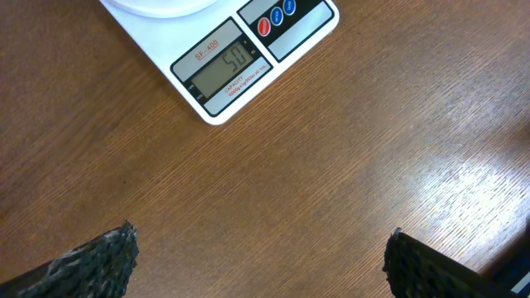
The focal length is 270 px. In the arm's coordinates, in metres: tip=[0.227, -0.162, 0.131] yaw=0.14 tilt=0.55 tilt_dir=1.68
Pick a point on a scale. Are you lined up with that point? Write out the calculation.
Scale: pixel (224, 45)
Spot straight below the gripper: (261, 203)
Offset right in the picture ≈ -0.033 m
Offset up in the picture ≈ 0.133 m
Picture right, in the arm's axes = (cos(yaw), sin(yaw)) = (cos(0.14), sin(0.14)) = (0.990, 0.140)
Picture up, in the arm's axes = (-sin(yaw), cos(yaw)) = (-0.140, 0.990)
Move = offset right · picture right + offset up · picture up = -0.033 · (0.990, 0.140) + 0.133 · (-0.140, 0.990) = (-0.051, 0.127) m
Target = tip + move = (0.227, -0.162) + (-0.051, 0.127) = (0.176, -0.035) m
Length of the move = √((-0.051)² + 0.127²) = 0.137 m
Lined up (within 0.02 m)? 0.137 ≥ 0.02, so no
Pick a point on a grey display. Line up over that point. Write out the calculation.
Grey display: pixel (228, 63)
Spot straight below the gripper: (261, 203)
Offset right in the picture ≈ -0.029 m
Offset up in the picture ≈ 0.119 m
Picture right, in the arm's axes = (cos(yaw), sin(yaw)) = (cos(0.14), sin(0.14)) = (0.990, 0.140)
Picture up, in the arm's axes = (-sin(yaw), cos(yaw)) = (-0.140, 0.990)
Move = offset right · picture right + offset up · picture up = -0.029 · (0.990, 0.140) + 0.119 · (-0.140, 0.990) = (-0.045, 0.114) m
Target = tip + move = (0.227, -0.162) + (-0.045, 0.114) = (0.182, -0.048) m
Length of the move = √((-0.045)² + 0.114²) = 0.123 m
Lined up already (within 0.02 m)? 0.123 ≥ 0.02, so no
